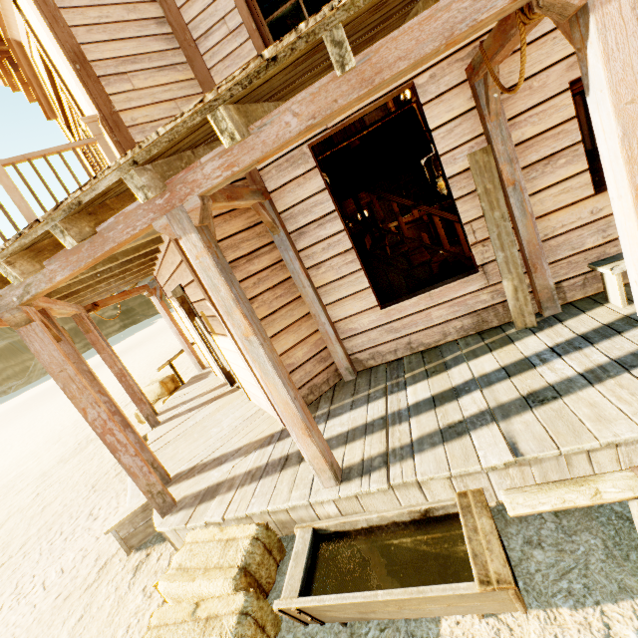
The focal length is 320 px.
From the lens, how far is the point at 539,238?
347 cm

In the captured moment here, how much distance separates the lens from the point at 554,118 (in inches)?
127

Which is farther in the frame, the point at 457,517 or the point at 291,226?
the point at 291,226

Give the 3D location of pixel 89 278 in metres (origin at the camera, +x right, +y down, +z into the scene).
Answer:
(-3.13, -0.55, 4.35)

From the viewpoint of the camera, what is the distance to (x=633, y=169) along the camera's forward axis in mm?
1698

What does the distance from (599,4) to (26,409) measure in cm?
3836

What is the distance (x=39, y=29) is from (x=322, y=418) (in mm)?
5410

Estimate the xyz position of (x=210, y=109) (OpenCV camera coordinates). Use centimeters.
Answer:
(-59, -114, 173)

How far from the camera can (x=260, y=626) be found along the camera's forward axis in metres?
2.22

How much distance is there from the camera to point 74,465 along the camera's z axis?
8086 millimetres

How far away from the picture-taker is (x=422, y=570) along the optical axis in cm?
221

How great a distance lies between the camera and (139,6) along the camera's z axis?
11.2ft

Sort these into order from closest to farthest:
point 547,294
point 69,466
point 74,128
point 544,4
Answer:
point 544,4 < point 547,294 < point 74,128 < point 69,466

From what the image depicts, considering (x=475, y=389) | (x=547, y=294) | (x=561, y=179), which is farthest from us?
(x=547, y=294)

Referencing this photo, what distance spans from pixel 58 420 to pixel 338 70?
765 inches

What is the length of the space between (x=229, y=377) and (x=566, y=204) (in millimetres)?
6014

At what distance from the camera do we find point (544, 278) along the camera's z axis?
360 centimetres

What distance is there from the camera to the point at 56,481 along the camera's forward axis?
7.56 metres

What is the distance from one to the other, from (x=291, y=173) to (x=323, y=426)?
10.0ft

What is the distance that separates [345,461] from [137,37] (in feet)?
16.1

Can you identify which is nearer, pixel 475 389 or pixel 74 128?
pixel 475 389

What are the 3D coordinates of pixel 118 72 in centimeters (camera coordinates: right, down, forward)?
(-209, -257, 332)

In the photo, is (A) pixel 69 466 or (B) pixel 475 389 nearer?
(B) pixel 475 389
